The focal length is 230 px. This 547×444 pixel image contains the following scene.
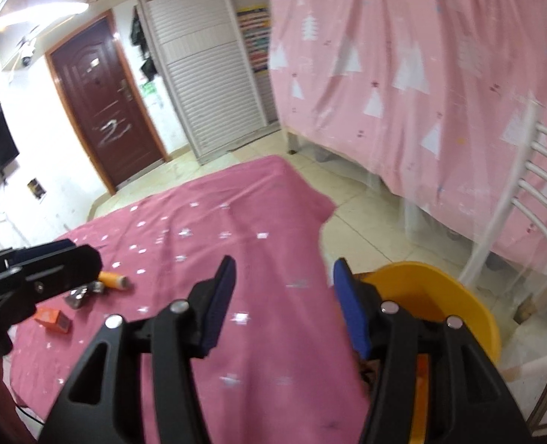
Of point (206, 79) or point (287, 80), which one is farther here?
point (206, 79)

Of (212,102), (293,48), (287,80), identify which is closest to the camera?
(293,48)

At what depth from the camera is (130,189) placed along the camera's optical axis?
2.27 meters

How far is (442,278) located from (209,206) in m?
0.32

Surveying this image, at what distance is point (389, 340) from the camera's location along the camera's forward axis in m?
0.06

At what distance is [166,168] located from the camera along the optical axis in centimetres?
233.3

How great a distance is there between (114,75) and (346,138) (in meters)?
2.45

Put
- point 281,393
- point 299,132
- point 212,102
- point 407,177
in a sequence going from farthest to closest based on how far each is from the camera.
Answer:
1. point 212,102
2. point 299,132
3. point 407,177
4. point 281,393

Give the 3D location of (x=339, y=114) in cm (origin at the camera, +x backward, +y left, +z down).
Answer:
(-109.7, -34.7, -57.1)

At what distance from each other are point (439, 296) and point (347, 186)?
1.20m

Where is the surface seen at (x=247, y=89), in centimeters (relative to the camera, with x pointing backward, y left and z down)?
(-188.9, 25.2, -122.2)

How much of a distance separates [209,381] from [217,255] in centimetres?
11.9

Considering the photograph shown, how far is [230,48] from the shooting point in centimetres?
157.4

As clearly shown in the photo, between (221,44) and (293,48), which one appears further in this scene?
(221,44)

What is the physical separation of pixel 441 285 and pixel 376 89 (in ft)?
3.03

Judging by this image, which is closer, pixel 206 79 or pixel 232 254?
pixel 232 254

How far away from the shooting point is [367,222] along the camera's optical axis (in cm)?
115.3

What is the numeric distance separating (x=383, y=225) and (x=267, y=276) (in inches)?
42.65

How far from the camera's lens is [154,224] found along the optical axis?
0.932 feet

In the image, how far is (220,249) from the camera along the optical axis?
0.22m

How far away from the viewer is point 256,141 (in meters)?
2.17

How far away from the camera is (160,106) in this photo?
2068 millimetres

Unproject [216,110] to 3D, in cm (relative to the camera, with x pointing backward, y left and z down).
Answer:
(-188.2, 53.1, -100.0)
